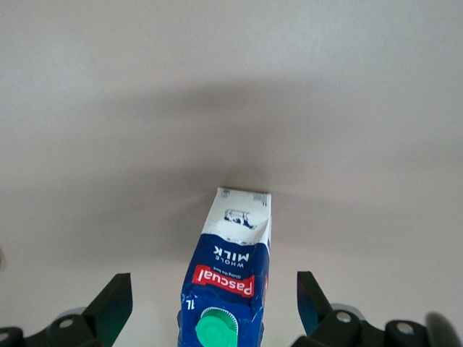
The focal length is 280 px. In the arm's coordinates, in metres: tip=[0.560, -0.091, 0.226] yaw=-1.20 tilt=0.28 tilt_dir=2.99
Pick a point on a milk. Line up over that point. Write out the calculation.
Milk: at (231, 268)
Going straight down, the gripper lands at: (247, 160)
Error right in the image ≈ -0.001 m
Error up in the image ≈ -0.059 m
Image right, in the arm's axes = (cos(yaw), sin(yaw)) = (cos(-1.20), sin(-1.20)) = (0.362, -0.932)
Image up, in the arm's axes = (-sin(yaw), cos(yaw)) = (0.932, 0.362)
Move = error right × image right + error up × image up = -0.001 × (0.362, -0.932) + (-0.059) × (0.932, 0.362) = (-0.055, -0.020) m
Goal = tip + move = (0.560, -0.091) + (-0.055, -0.020) = (0.505, -0.111) m
Distance to move = √((-0.055)² + (-0.020)²) = 0.059 m
Lined up before moving (within 0.02 m)? 0.059 ≥ 0.02, so no
